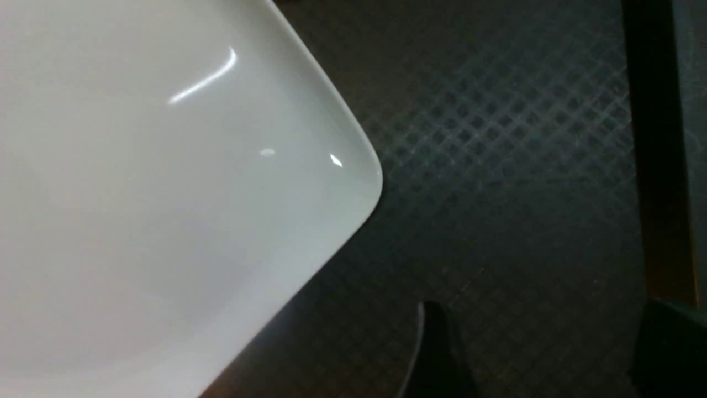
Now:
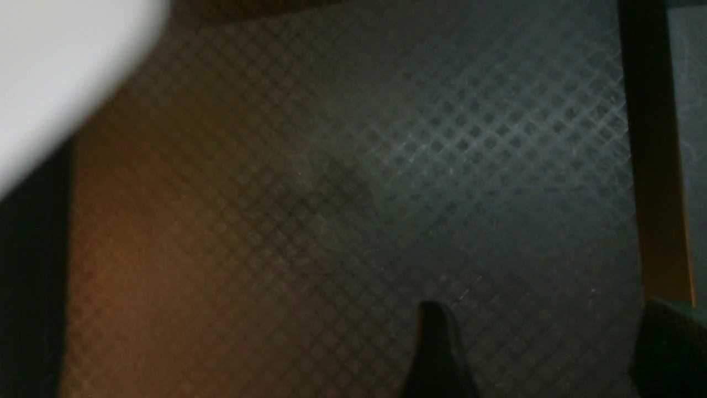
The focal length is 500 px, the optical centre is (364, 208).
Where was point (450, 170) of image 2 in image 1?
[452, 161]
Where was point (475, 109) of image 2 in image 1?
[477, 100]
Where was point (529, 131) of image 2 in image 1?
[532, 122]
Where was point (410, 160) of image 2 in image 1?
[411, 151]
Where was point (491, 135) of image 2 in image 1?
[493, 125]
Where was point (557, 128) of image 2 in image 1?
[559, 119]
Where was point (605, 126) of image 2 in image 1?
[608, 116]
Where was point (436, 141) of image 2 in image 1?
[438, 132]
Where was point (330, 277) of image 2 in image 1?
[331, 269]
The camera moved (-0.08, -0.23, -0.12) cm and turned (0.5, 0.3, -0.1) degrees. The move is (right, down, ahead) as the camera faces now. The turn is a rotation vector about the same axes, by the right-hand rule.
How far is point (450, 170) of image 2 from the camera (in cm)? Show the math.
Same point in image 1: (452, 161)
Lens distortion: small
With the camera's turn undone = (452, 161) rotated by (-0.5, -0.3, 0.1) degrees = (449, 166)
Disparity in y = 166 − 170 = -4 px, too small to triangulate
Depth by eye ≈ 28.2 cm
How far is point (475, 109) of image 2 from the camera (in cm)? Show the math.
Same point in image 1: (477, 100)
Lens distortion: small
With the camera's turn undone = (477, 100) rotated by (-0.5, -0.3, 0.1) degrees = (474, 105)
Disparity in y = 105 − 109 = -4 px, too small to triangulate
Depth by eye ≈ 28.4 cm
